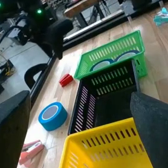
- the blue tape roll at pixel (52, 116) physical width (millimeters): 58
